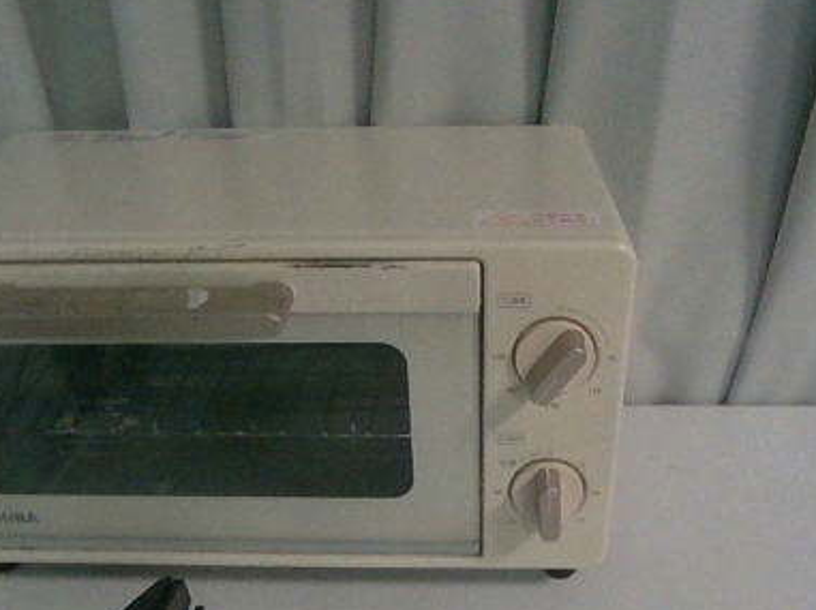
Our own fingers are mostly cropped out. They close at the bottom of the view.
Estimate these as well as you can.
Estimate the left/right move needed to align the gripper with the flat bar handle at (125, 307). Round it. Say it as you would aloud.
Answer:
Left: fourteen centimetres
